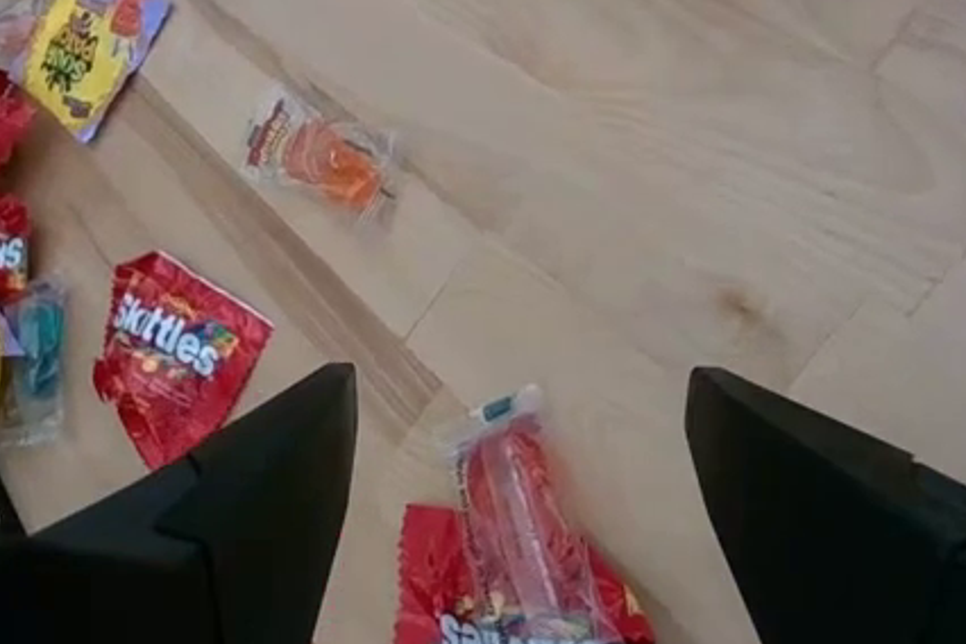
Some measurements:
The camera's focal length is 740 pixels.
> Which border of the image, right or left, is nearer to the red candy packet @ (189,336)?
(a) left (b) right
(a) left
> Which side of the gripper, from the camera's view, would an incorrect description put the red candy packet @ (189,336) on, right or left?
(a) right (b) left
(a) right
